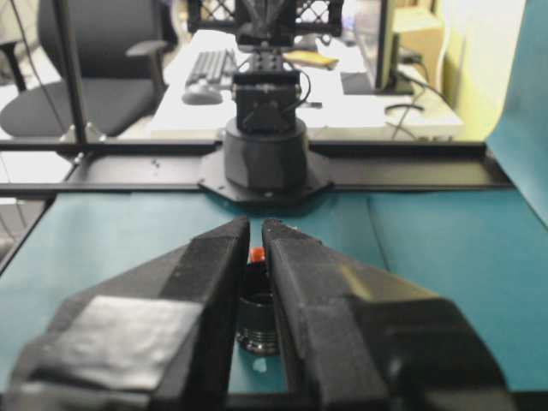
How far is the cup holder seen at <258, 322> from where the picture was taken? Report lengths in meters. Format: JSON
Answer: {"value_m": 0.487}
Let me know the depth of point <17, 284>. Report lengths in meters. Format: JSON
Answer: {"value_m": 0.612}
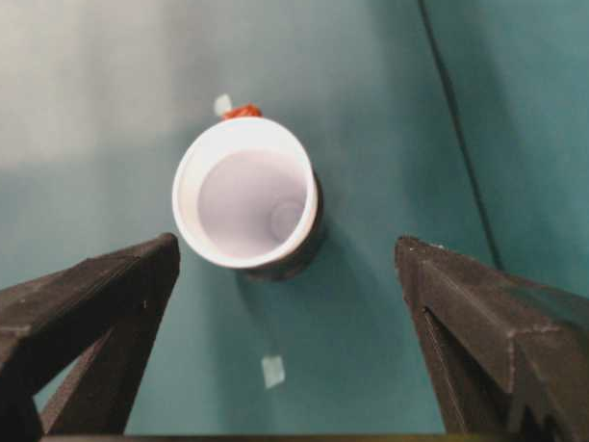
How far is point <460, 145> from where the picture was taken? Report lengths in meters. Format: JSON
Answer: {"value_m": 0.405}
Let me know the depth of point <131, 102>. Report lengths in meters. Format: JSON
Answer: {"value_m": 0.433}
